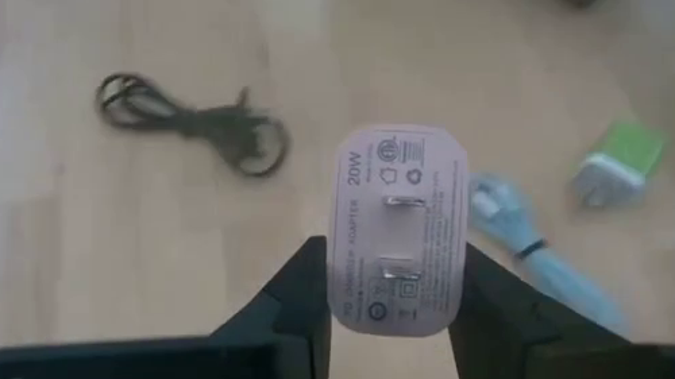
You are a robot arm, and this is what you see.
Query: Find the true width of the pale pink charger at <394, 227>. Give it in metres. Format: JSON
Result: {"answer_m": 0.027}
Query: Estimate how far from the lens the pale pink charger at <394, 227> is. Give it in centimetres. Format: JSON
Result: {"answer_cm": 8.9}
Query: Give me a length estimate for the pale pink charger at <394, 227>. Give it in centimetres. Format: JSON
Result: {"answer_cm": 4.4}
